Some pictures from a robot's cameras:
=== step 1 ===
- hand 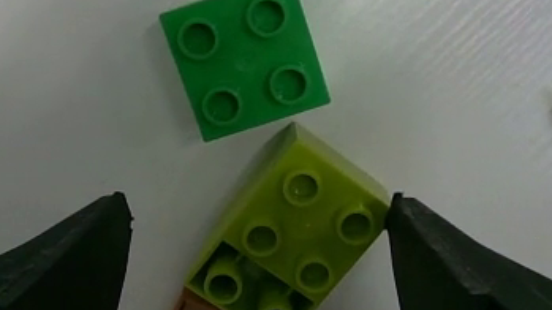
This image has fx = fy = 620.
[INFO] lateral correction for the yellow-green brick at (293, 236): Right by 1 centimeter.
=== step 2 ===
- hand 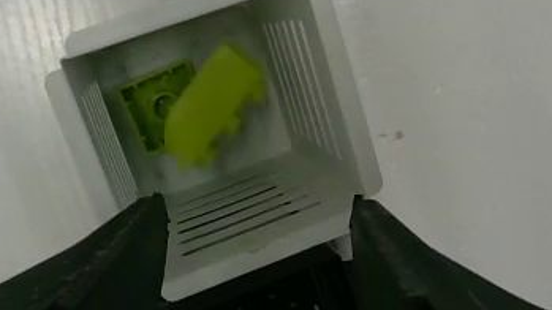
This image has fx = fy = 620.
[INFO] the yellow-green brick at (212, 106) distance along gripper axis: 10 centimeters.
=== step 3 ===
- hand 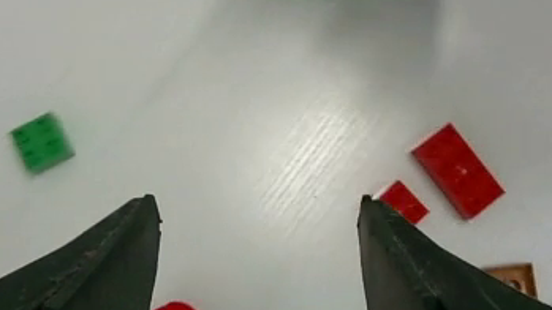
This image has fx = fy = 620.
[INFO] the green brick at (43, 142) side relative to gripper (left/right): Left.
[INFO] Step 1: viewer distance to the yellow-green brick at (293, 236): 14 centimeters.
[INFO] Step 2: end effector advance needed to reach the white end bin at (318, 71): 6 centimeters.
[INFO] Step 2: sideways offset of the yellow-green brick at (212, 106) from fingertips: Left by 2 centimeters.
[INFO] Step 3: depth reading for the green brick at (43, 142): 43 centimeters.
